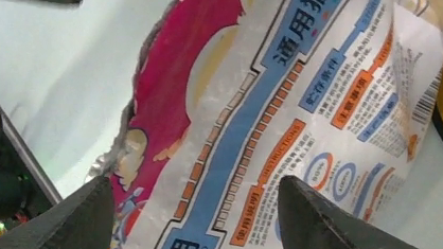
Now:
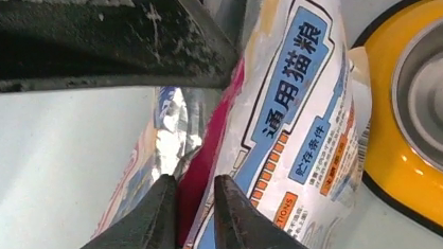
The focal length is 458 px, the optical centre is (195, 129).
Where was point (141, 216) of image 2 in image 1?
on the gripper
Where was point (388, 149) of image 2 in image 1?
out of view
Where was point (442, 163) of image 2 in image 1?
out of view
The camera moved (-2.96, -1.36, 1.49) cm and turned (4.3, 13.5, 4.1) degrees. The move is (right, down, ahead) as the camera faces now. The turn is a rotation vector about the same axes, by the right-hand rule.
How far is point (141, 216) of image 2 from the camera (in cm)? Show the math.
Match in image 1: it moves with the camera, so can't triangulate
Depth by eye ~ 10.5 cm
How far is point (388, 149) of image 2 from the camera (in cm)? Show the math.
Match in image 1: out of view, so can't triangulate
Depth by eye ~ 37.8 cm
